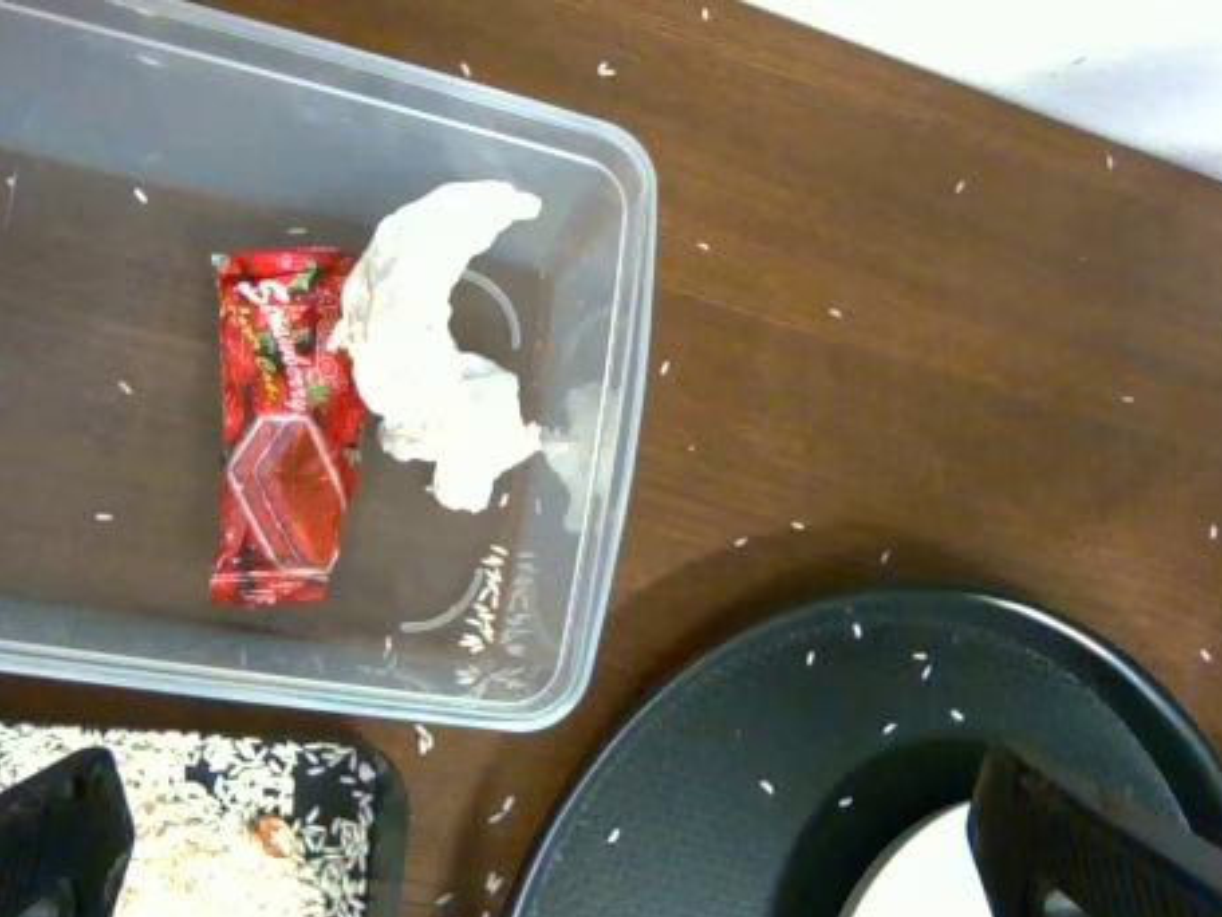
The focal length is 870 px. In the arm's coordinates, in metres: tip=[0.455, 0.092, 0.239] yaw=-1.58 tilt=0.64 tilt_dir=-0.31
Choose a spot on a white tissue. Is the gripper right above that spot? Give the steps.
White tissue: pixel (438, 392)
Spot straight below the gripper: (416, 665)
Offset right in the picture ≈ 0.004 m
Offset up in the picture ≈ 0.101 m
Picture right, in the arm's axes = (cos(yaw), sin(yaw)) = (cos(-1.58), sin(-1.58)) = (-0.009, -1.000)
Picture up, in the arm's axes = (-sin(yaw), cos(yaw)) = (1.000, -0.009)
Move = offset right × picture right + offset up × picture up = 0.004 × (-0.009, -1.000) + 0.101 × (1.000, -0.009) = (0.101, -0.005) m
Target = tip + move = (0.455, 0.092) + (0.101, -0.005) = (0.556, 0.087) m
Distance to move = √(0.101² + (-0.005)²) = 0.101 m
Lined up (within 0.02 m)? 0.101 ≥ 0.02, so no
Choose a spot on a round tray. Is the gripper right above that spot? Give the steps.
Round tray: pixel (813, 736)
Spot straight below the gripper: (416, 665)
Offset right in the picture ≈ 0.164 m
Offset up in the picture ≈ -0.030 m
Picture right, in the arm's axes = (cos(yaw), sin(yaw)) = (cos(-1.58), sin(-1.58)) = (-0.009, -1.000)
Picture up, in the arm's axes = (-sin(yaw), cos(yaw)) = (1.000, -0.009)
Move = offset right × picture right + offset up × picture up = 0.164 × (-0.009, -1.000) + (-0.030) × (1.000, -0.009) = (-0.031, -0.164) m
Target = tip + move = (0.455, 0.092) + (-0.031, -0.164) = (0.424, -0.072) m
Distance to move = √((-0.031)² + (-0.164)²) = 0.167 m
Lined up (within 0.02 m)? 0.167 ≥ 0.02, so no
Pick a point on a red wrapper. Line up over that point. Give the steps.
Red wrapper: pixel (290, 392)
Spot straight below the gripper: (416, 665)
Offset right in the picture ≈ -0.050 m
Offset up in the picture ≈ 0.101 m
Picture right, in the arm's axes = (cos(yaw), sin(yaw)) = (cos(-1.58), sin(-1.58)) = (-0.009, -1.000)
Picture up, in the arm's axes = (-sin(yaw), cos(yaw)) = (1.000, -0.009)
Move = offset right × picture right + offset up × picture up = -0.050 × (-0.009, -1.000) + 0.101 × (1.000, -0.009) = (0.101, 0.049) m
Target = tip + move = (0.455, 0.092) + (0.101, 0.049) = (0.556, 0.141) m
Distance to move = √(0.101² + 0.049²) = 0.112 m
Already lined up (within 0.02 m)? 0.112 ≥ 0.02, so no
